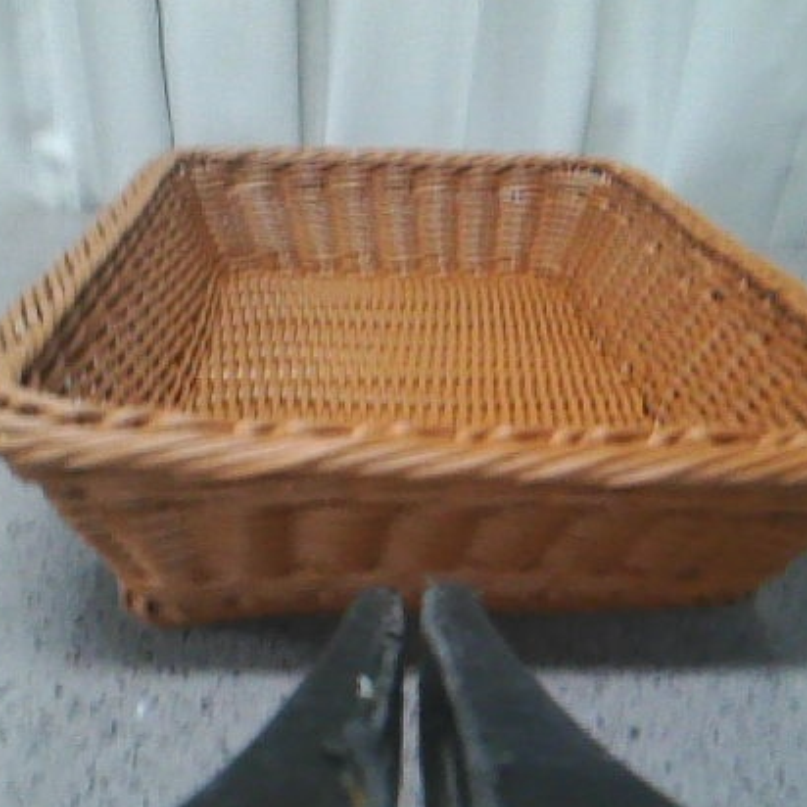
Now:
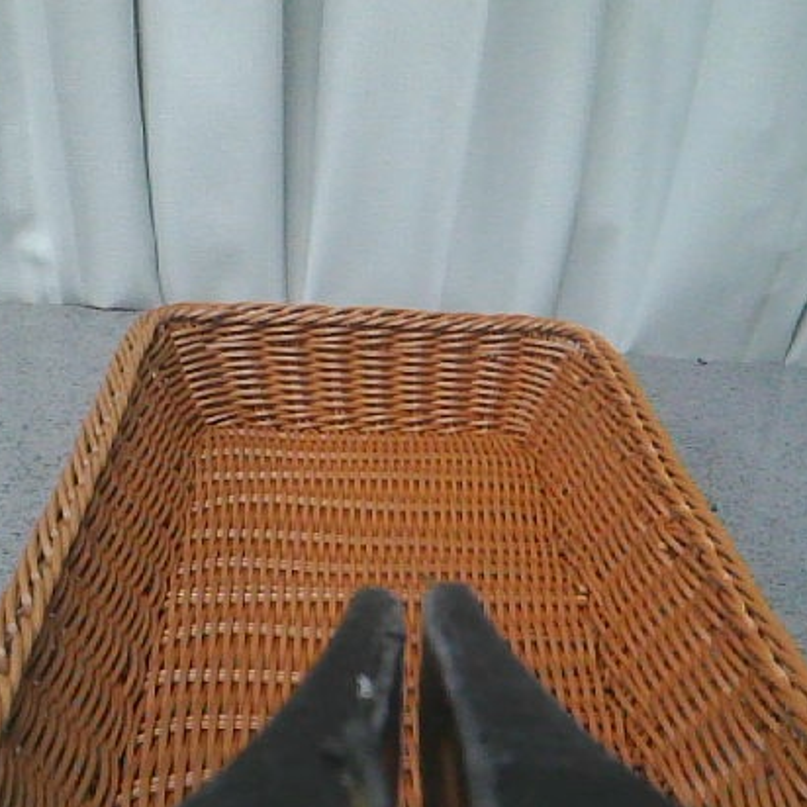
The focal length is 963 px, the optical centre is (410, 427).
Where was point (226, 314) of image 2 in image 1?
[245, 154]
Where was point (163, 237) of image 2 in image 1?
[180, 130]
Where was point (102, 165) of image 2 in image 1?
[118, 53]
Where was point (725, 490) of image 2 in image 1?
hidden
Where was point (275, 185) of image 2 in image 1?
[289, 68]
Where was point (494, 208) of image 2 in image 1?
[509, 86]
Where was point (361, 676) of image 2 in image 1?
on the gripper
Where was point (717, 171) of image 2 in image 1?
[732, 29]
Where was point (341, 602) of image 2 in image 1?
[377, 375]
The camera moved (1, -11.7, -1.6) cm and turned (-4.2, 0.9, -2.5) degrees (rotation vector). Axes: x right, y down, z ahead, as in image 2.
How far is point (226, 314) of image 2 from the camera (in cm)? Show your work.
In image 1: (245, 154)
Lens distortion: small
Without the rotation = (245, 154) rotated by (4.2, -0.9, 2.5) degrees = (239, 68)
Disparity in y = 68 - 314 = -246 px
Pixels from centre = 68 - 427 = -359 px
Depth = (focal length × move down - pixels from centre × move ahead) / disparity = (963 × (-11.7) - (-359) × (-1.6)) / (-246) = (-11267.1 - 574.4) / (-246) = -11841.5 / (-246) = 48.1 cm
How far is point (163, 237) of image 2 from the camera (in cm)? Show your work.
In image 1: (180, 130)
Lens distortion: small
Without the rotation = (180, 130) rotated by (4.2, -0.9, 2.5) degrees = (173, 39)
Disparity in y = 39 - 237 = -198 px
Pixels from centre = 39 - 427 = -388 px
Depth = (focal length × move down - pixels from centre × move ahead) / disparity = (963 × (-11.7) - (-388) × (-1.6)) / (-198) = (-11267.1 - 620.8) / (-198) = -11887.9 / (-198) = 60.0 cm
